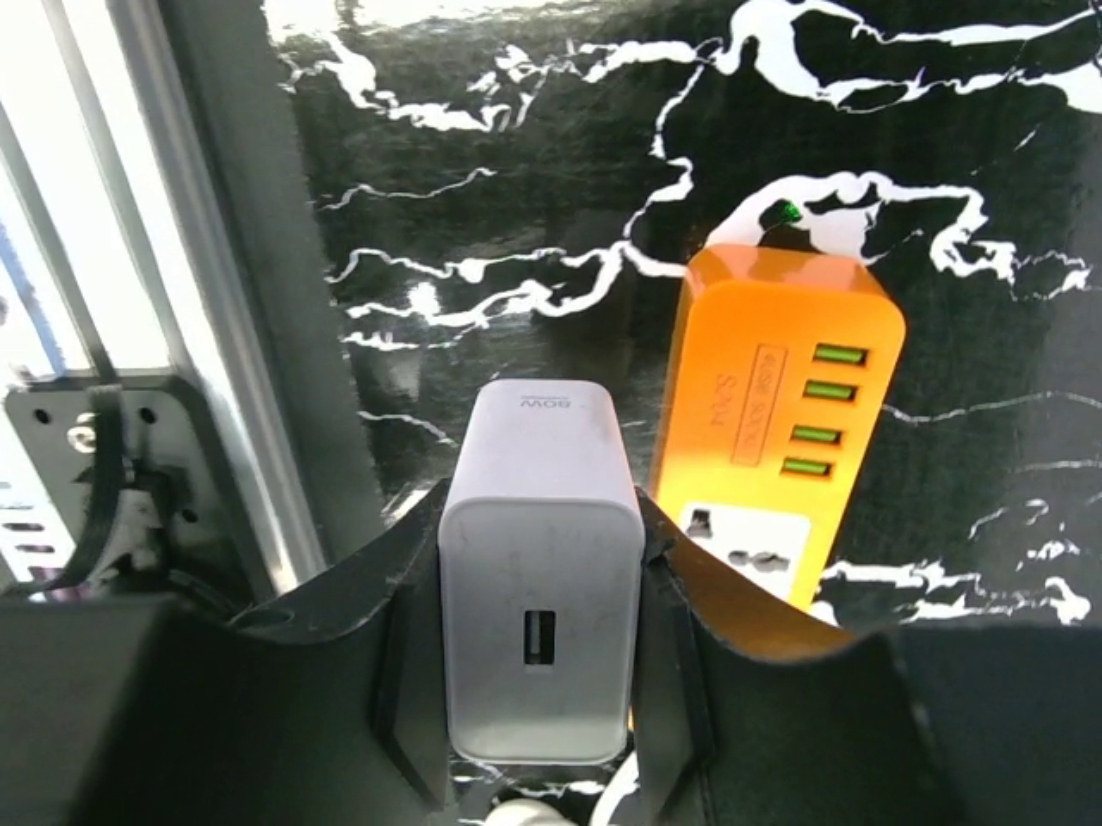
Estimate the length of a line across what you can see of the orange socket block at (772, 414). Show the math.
Actual span ≈ 5.2 cm
Opposite edges: (667, 378), (866, 447)
Apparent span = √((866 − 667)² + (447 − 378)²) = 211 px
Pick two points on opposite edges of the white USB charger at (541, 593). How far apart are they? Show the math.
Actual span ≈ 7.5 cm
Opposite edges: (541, 381), (541, 763)
Apparent span = 763 − 381 = 382 px
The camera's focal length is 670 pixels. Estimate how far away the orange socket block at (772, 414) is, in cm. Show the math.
Depth = focal length × actual span / apparent span = 670 × 5.2 / 211 = 16.5 cm
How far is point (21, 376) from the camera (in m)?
0.223
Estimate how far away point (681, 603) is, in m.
0.086
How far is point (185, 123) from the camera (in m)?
0.187
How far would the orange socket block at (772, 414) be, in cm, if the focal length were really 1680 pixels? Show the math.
Depth = focal length × actual span / apparent span = 1680 × 5.2 / 211 = 41.4 cm
